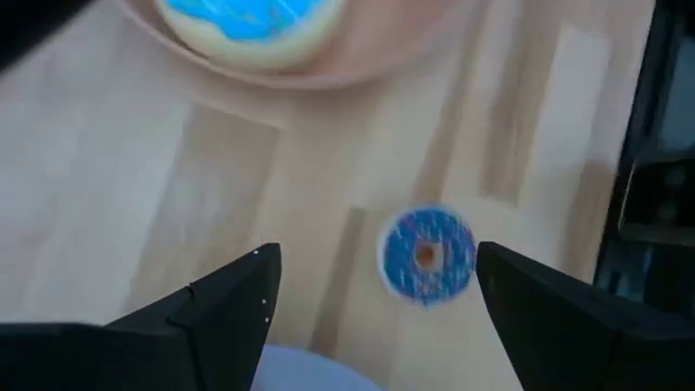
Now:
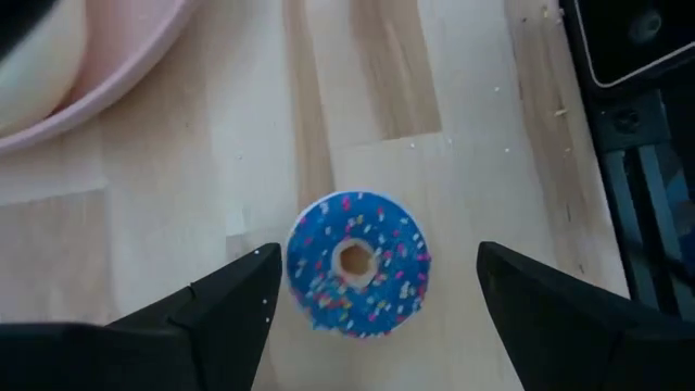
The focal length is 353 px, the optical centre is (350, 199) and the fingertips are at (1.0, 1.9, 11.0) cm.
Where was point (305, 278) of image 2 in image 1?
[393, 253]
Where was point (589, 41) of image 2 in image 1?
[625, 201]
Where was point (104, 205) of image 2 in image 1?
[276, 144]
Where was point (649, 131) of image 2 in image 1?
[632, 267]
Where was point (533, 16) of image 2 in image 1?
[601, 166]
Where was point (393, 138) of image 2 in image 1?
[485, 194]
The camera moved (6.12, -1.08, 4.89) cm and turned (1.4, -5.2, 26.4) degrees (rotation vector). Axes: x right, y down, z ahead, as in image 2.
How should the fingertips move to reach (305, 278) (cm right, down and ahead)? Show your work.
Match in image 1: (393, 253)
Lens distortion: small
Without the rotation = (393, 253) rotated by (-1.4, 5.2, -26.4) degrees = (447, 230)
Shift in x = 447 - 305 = 142 px
Pixels from centre = 447 - 350 = 97 px
Depth = (focal length · move right - pixels from centre · move ahead) / shift = (353 · 6.12 - 97 · 4.89) / 142 = (2160.36 - 474.33) / 142 = 1686.03 / 142 = 11.9 cm
Right of the camera = (x - centre x) · depth / focal length = (305 - 350) · 11.9 / 353 = -1.5 cm
Down from the camera = (y - centre y) · depth / focal length = (278 - 199) · 11.9 / 353 = 2.7 cm
From the fingertips = (right, down, depth) - fingertips = (-1.5, 2.7, 11.9) - (1.0, 1.9, 11.0) = (-2.5, 0.8, 0.9) cm
Would closing now pinch that exact spot? maybe
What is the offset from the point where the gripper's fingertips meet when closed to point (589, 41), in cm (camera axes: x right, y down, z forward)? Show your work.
Match in image 1: (625, 201)
Lens distortion: small
Without the rotation = (625, 201) rotated by (-1.4, 5.2, -26.4) degrees = (649, 71)
Shift in x = 649 - 589 = 60 px
Pixels from centre = 649 - 350 = 299 px
Depth = (focal length · move right - pixels from centre · move ahead) / shift = (353 · 6.12 - 299 · 4.89) / 60 = (2160.36 - 1462.11) / 60 = 698.25 / 60 = 11.6 cm
Right of the camera = (x - centre x) · depth / focal length = (589 - 350) · 11.6 / 353 = 7.9 cm
Down from the camera = (y - centre y) · depth / focal length = (41 - 199) · 11.6 / 353 = -5.2 cm
From the fingertips = (right, down, depth) - fingertips = (7.9, -5.2, 11.6) - (1.0, 1.9, 11.0) = (6.9, -7.1, 0.6) cm
Would closing now pinch that exact spot? no
